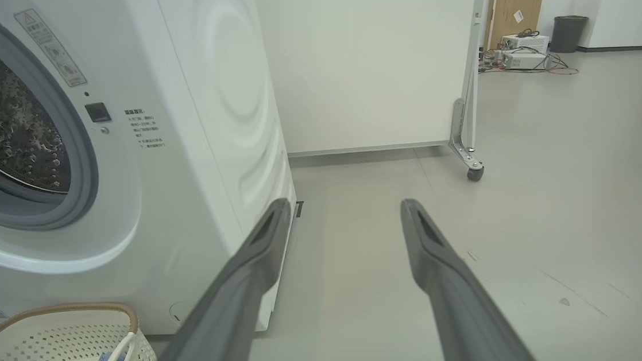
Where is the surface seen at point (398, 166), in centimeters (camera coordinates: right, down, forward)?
(31.2, -5.9, 114.0)

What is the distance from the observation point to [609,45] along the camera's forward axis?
106.75 inches

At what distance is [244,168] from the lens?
51.3cm

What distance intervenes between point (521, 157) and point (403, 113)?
502mm

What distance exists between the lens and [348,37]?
0.92 metres

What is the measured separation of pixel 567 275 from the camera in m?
0.58

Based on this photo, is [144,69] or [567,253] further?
[567,253]

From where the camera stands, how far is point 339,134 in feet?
3.59

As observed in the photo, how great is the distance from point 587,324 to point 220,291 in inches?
28.41

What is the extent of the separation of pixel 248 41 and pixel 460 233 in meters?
0.69

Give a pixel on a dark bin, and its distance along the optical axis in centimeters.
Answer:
[567, 33], 291.0 centimeters

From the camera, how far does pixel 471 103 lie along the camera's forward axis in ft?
3.31

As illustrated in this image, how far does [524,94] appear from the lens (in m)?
1.74

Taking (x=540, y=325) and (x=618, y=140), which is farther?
(x=618, y=140)

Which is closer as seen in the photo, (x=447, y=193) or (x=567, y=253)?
(x=567, y=253)

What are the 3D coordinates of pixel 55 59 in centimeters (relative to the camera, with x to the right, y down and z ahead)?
(-27.5, -12.5, 30.2)

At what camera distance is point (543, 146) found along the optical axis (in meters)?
1.12

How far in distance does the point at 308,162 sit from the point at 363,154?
25.3cm
